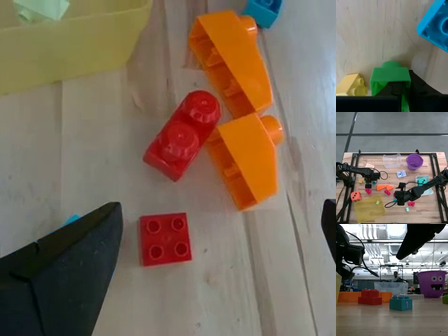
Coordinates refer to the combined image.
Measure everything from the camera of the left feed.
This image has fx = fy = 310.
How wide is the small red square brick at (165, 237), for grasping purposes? 1.3 in
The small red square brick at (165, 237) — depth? 7.7 in
